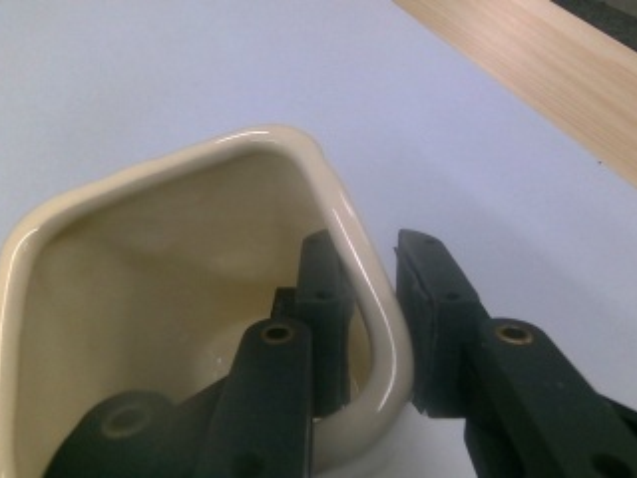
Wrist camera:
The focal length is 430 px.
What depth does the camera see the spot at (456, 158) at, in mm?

224

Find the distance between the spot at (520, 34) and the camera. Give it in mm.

288

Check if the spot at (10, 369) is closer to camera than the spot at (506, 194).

yes

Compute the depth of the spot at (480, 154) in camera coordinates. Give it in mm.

223

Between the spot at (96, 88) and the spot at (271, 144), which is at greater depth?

spot at (96, 88)

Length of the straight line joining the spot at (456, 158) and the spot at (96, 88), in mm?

233

